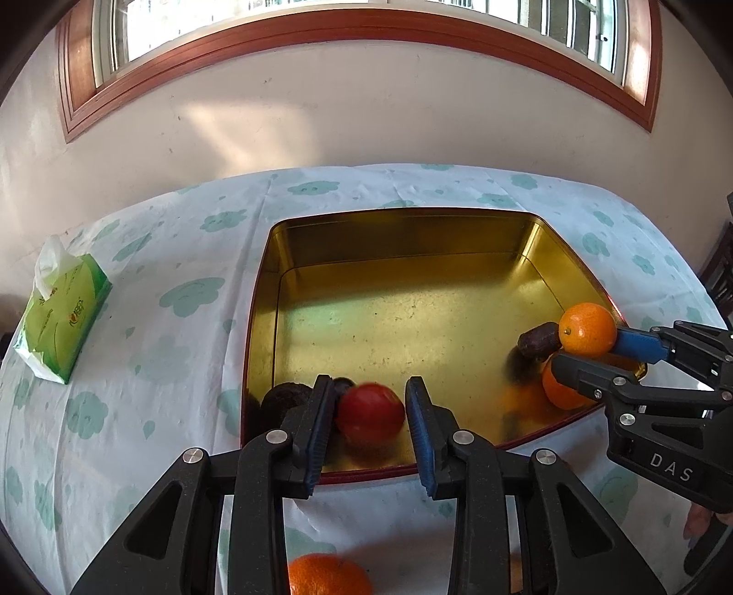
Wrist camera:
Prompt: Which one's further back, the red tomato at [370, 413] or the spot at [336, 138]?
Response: It's the spot at [336, 138].

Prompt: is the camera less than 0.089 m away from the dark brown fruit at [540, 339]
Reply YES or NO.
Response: NO.

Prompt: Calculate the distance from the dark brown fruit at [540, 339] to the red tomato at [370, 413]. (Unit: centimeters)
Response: Straight line: 12.2 cm.

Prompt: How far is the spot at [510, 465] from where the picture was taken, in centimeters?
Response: 6.7 cm from the camera.

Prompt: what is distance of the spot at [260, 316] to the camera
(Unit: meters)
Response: About 0.153 m.

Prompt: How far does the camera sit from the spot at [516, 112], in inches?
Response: 16.3 in from the camera.

